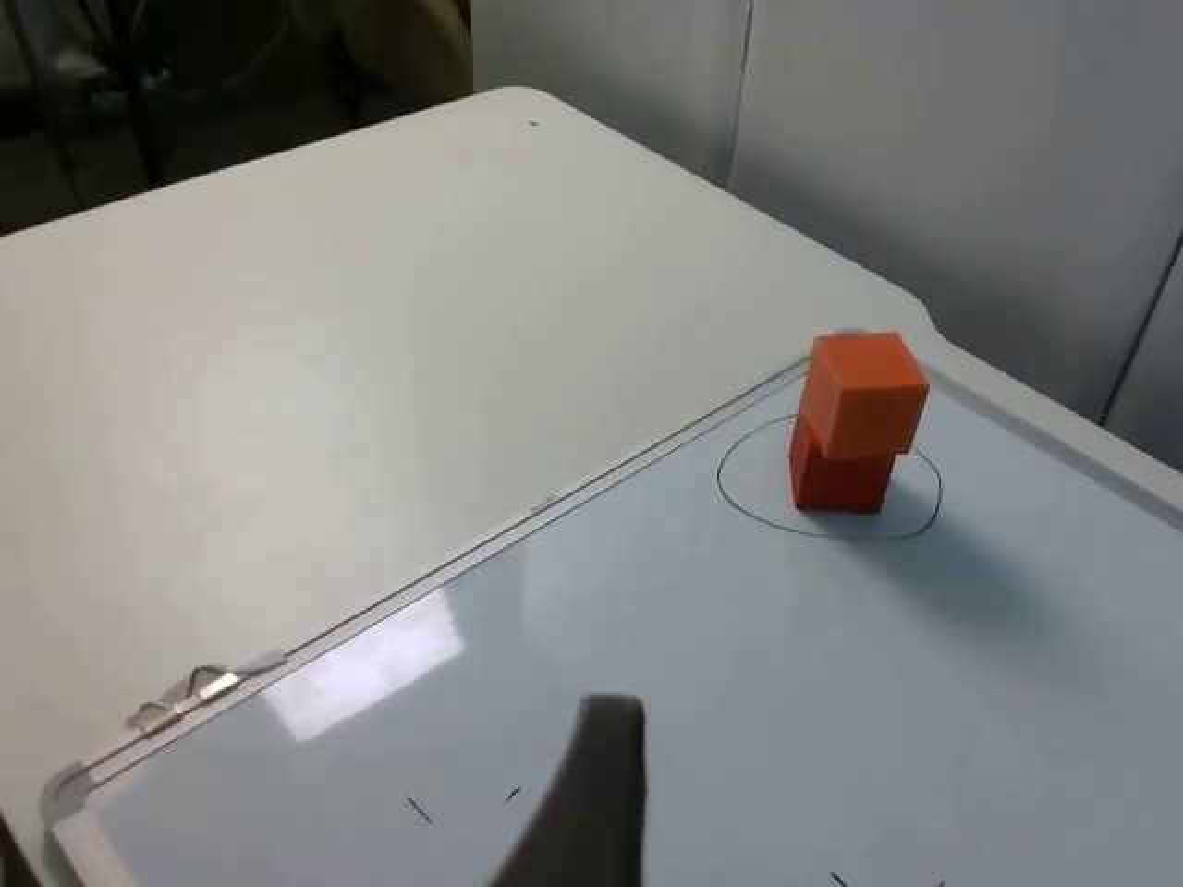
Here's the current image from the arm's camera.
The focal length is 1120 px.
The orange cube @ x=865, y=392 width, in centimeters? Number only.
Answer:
7.0
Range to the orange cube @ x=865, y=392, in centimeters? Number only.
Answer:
59.7
